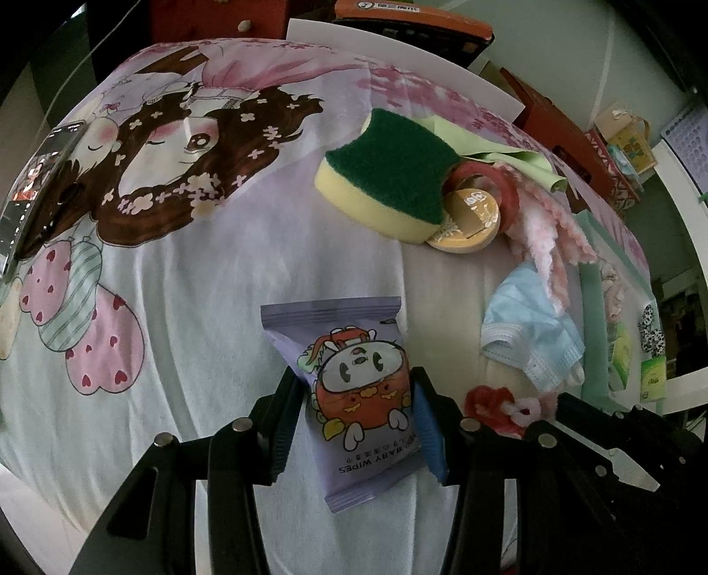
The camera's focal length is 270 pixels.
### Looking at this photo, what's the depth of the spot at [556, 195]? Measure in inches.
Approx. 10.5 inches.

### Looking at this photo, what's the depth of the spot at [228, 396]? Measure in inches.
Approx. 4.4 inches.

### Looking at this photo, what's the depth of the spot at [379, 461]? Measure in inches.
Approx. 4.0 inches.

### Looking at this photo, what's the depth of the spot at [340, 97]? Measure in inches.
Approx. 8.0 inches.

